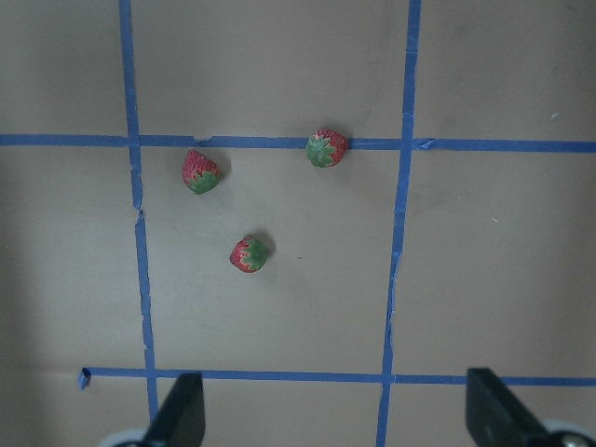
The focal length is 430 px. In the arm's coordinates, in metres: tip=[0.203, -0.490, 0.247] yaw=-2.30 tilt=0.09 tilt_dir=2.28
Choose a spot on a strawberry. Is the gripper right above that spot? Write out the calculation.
Strawberry: pixel (199, 171)
Going straight down, the gripper lands at: (317, 236)
Error right in the image ≈ -0.098 m
Error up in the image ≈ 0.065 m
Image right, in the arm's axes = (cos(yaw), sin(yaw)) = (cos(-2.30), sin(-2.30)) = (-0.666, -0.746)
Image up, in the arm's axes = (-sin(yaw), cos(yaw)) = (0.746, -0.666)
Move = error right * image right + error up * image up = -0.098 * (-0.666, -0.746) + 0.065 * (0.746, -0.666) = (0.114, 0.030) m
New position = tip + move = (0.203, -0.490) + (0.114, 0.030) = (0.317, -0.460) m
Length of the move = sqrt(0.114^2 + 0.030^2) = 0.118 m
Lined up (within 0.02 m)? 0.118 >= 0.02, so no
